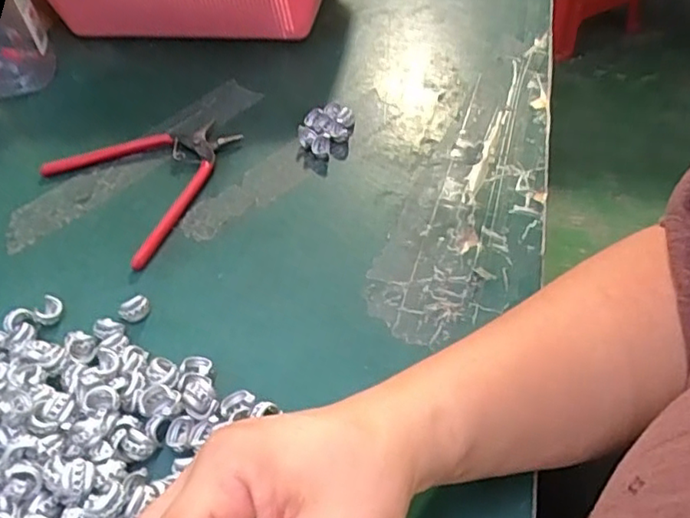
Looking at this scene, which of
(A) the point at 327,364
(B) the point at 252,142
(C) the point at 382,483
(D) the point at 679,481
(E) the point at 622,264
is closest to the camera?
(D) the point at 679,481

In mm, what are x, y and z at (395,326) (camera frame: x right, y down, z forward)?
(29, 39, 355)

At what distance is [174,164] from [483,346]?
29.3 cm

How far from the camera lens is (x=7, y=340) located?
0.356 m

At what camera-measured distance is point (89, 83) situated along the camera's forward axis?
1.823 feet

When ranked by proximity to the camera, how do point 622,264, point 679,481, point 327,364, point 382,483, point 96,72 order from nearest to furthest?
point 679,481
point 382,483
point 622,264
point 327,364
point 96,72

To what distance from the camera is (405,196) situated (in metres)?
0.427

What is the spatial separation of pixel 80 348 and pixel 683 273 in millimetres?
317

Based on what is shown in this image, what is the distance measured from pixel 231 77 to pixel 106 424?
0.334 meters

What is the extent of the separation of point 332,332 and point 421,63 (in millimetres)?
280

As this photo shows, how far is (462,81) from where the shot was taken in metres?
0.509

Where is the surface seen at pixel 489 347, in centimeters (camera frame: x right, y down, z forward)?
(6.3, 3.8, 26.5)

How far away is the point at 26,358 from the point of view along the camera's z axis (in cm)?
32.9

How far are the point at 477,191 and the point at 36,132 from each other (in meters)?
0.375

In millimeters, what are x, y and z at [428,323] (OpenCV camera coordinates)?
(49, 38, 354)

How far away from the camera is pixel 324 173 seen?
447 millimetres

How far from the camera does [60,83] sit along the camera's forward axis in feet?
1.822

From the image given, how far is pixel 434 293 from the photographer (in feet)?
1.206

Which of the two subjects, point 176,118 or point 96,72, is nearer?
point 176,118

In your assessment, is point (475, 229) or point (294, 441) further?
point (475, 229)

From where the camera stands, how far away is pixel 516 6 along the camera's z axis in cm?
58.3

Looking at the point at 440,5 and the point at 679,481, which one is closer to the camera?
the point at 679,481

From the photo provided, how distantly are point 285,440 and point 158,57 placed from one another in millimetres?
467
